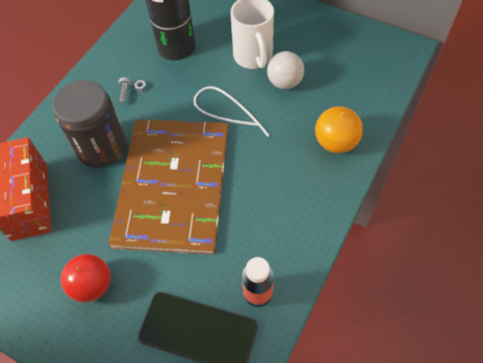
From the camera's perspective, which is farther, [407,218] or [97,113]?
[407,218]

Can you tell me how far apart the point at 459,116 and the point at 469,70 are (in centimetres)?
24.6

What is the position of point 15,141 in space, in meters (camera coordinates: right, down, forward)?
(-0.359, -0.064, 0.815)

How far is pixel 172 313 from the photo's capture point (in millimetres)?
743

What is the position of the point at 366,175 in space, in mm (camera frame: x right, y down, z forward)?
(209, -11, 857)

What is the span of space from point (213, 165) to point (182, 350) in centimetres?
30.1

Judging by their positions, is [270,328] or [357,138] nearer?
[270,328]

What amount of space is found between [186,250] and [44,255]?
225 millimetres

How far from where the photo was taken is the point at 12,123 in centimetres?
204.8

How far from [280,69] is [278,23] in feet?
0.61

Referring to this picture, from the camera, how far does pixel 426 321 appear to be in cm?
160.5

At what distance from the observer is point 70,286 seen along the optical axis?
0.72 m

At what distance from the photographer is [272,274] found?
0.70 m

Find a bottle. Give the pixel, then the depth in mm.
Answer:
(257, 282), 676 mm

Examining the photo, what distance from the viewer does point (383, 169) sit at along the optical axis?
1453 millimetres

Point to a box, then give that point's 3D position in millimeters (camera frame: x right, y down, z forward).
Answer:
[23,190], at (-326, 14, 768)

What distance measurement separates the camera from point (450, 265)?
169.5 cm

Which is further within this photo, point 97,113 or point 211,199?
point 211,199

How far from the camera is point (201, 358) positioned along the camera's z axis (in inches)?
27.96
